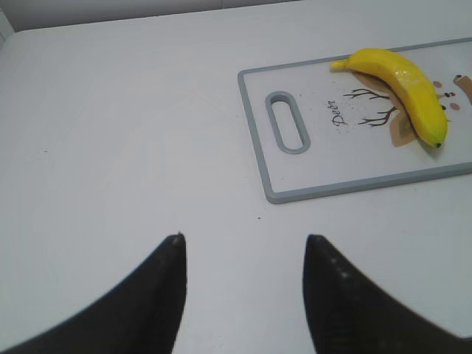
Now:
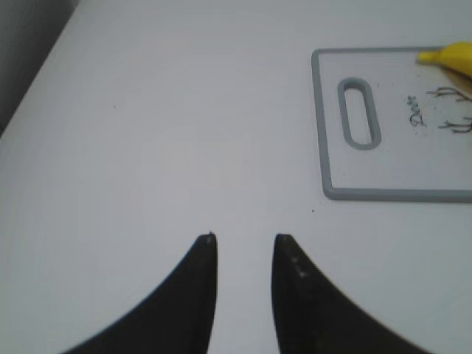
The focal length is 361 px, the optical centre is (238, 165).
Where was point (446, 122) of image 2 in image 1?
[364, 119]
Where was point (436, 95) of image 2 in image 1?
[351, 96]
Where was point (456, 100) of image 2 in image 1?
[370, 98]
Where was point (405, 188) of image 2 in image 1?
[338, 182]
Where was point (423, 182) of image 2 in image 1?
[353, 174]
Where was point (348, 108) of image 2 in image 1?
[277, 119]
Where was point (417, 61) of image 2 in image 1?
[331, 70]
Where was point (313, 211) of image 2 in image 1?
[259, 218]
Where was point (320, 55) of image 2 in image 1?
[245, 75]
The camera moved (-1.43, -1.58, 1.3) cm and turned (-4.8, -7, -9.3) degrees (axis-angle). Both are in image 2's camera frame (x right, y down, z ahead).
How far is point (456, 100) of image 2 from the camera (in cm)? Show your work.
In image 1: (370, 98)
Lens distortion: small
With the camera's turn undone = (370, 98) rotated by (4.8, 7, 9.3) degrees = (438, 89)
Parallax in x = 438 - 456 = -18 px
Pixels from centre = 438 - 238 = 200 px
Depth = (focal length × move right - pixels from centre × move ahead) / parallax = (361 × (-1.43) - 200 × 1.3) / (-18) = (-516.23 - 260) / (-18) = -776.23 / (-18) = 43.1 cm
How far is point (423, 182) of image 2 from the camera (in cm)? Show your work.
In image 1: (353, 174)
Lens distortion: small
With the camera's turn undone = (353, 174) rotated by (4.8, 7, 9.3) degrees = (403, 167)
Parallax in x = 403 - 423 = -20 px
Pixels from centre = 403 - 238 = 165 px
Depth = (focal length × move right - pixels from centre × move ahead) / parallax = (361 × (-1.43) - 165 × 1.3) / (-20) = (-516.23 - 214.5) / (-20) = -730.73 / (-20) = 36.5 cm
